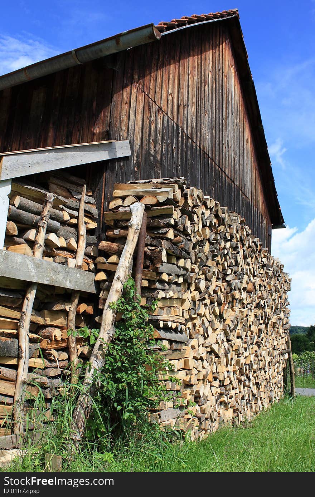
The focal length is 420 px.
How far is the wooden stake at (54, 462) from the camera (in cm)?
334.4
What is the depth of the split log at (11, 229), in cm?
425.0
